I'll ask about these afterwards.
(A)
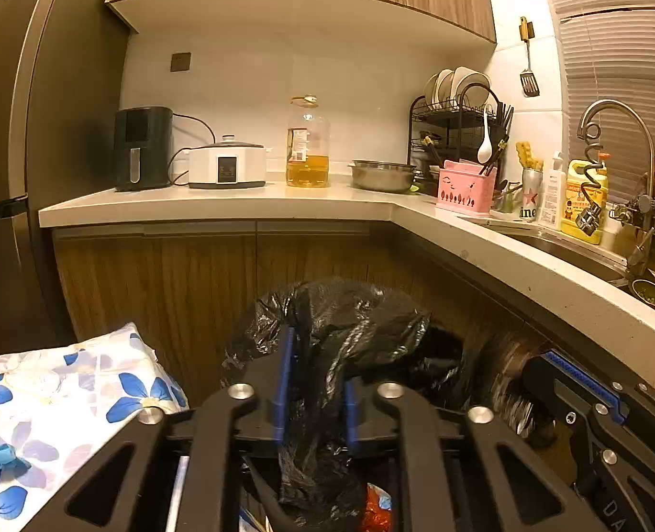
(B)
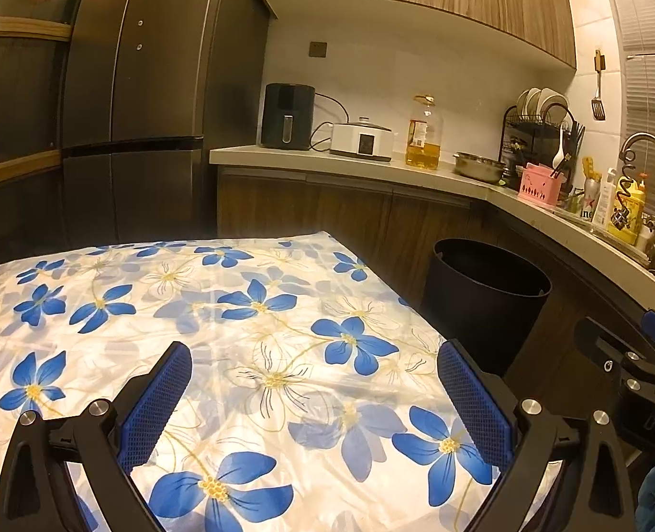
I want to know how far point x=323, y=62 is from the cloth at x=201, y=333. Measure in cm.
144.3
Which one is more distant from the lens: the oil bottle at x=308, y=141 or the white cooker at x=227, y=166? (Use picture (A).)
oil bottle
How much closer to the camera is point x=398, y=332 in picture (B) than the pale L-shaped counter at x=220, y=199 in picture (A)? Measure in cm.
26.5
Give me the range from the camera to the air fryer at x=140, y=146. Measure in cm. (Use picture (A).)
78.9
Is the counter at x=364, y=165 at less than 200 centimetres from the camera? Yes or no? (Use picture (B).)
yes
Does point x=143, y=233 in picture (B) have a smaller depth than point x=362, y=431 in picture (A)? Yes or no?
no
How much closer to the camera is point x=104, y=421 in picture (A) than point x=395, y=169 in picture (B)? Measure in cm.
69.7
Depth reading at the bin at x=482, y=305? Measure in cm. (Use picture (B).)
36.5
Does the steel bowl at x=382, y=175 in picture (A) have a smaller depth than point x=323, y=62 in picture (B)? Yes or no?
yes
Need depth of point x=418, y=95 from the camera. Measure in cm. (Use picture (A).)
118.9
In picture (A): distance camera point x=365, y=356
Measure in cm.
11.3
